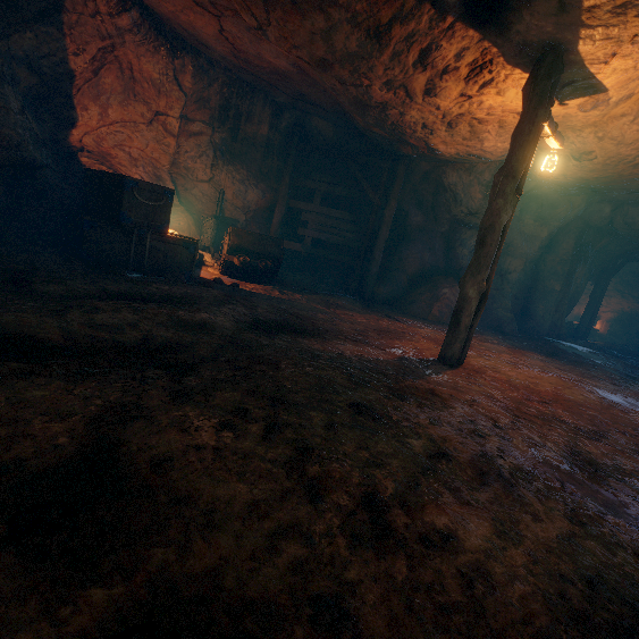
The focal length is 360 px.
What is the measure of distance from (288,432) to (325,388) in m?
0.88

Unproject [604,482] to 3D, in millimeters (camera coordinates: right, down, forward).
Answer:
(2503, 1437, 3189)

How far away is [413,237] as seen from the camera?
12.8 metres

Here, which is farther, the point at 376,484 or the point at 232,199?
the point at 232,199

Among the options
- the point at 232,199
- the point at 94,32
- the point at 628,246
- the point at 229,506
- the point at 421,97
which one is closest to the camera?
the point at 229,506

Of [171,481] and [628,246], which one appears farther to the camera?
[628,246]

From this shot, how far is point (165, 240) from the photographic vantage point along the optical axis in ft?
24.0

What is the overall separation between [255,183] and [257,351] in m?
9.52

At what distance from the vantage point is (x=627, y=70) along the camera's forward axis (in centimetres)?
561

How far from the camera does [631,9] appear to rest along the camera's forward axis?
4181mm

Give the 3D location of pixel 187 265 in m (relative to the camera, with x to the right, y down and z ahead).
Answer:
(-2.74, -1.13, 7.55)

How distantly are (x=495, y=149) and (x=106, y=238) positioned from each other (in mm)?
8830

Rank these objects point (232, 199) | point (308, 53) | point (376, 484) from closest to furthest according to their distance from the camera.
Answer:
point (376, 484) < point (308, 53) < point (232, 199)

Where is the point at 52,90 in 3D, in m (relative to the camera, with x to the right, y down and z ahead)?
(-5.86, -5.03, 7.98)

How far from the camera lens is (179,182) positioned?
11.8 meters

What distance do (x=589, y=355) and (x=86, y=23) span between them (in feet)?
50.2

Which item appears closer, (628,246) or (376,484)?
(376,484)

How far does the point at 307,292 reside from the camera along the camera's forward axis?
31.8 feet

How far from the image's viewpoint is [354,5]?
5.01 meters

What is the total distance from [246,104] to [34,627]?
12089 millimetres

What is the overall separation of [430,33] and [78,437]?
6.71 metres

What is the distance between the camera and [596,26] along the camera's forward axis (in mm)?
4529

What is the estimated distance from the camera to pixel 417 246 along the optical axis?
12.6m
